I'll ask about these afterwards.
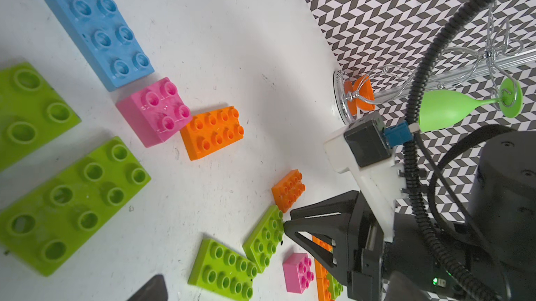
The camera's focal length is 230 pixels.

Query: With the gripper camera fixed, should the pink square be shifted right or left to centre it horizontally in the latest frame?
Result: Right.
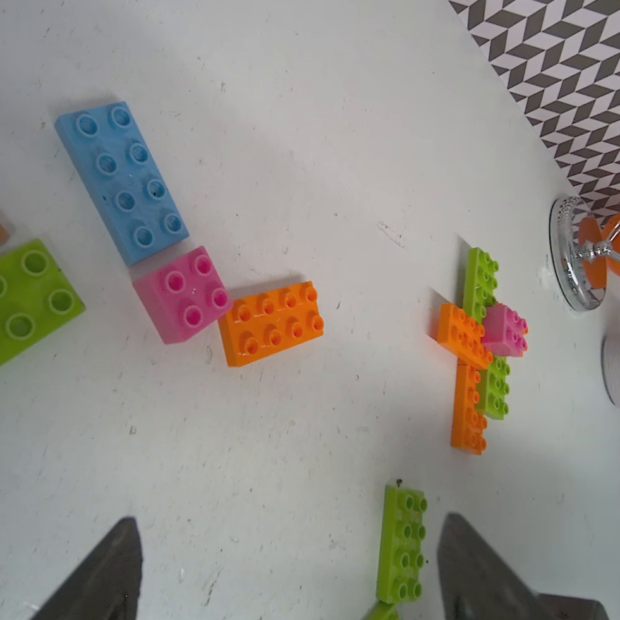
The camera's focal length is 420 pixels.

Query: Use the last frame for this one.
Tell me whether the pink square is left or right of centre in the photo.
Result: Left.
